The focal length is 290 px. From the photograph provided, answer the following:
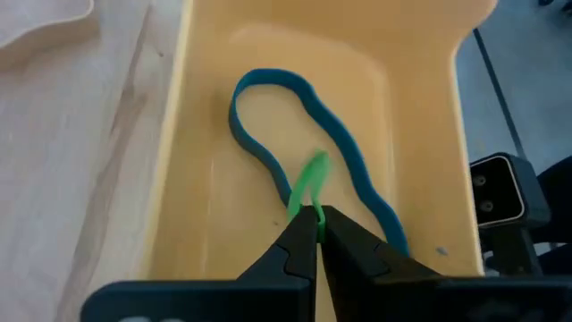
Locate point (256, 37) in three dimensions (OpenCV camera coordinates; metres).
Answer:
(-0.020, -0.081, 0.184)

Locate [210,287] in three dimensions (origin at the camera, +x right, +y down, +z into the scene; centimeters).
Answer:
(-0.9, 1.5, 3.5)

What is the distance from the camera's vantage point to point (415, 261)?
0.06 m

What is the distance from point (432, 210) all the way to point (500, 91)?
232.8cm

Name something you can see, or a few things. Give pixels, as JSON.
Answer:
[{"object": "blue rubber band", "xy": [268, 125]}, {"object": "green rubber band", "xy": [310, 179]}]

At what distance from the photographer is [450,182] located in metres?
0.15

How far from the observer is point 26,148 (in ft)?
0.45

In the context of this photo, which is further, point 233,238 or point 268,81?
point 268,81

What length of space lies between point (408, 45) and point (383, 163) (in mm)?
77

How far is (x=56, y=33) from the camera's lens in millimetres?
156

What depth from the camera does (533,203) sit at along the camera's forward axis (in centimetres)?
17.2

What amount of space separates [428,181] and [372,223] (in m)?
0.04

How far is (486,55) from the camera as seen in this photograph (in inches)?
82.35

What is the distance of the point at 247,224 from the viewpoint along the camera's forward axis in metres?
0.15

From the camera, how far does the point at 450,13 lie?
160 mm

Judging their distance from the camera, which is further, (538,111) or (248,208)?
(538,111)

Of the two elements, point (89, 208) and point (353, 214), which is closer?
point (89, 208)

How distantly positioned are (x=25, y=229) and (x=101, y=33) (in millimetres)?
118
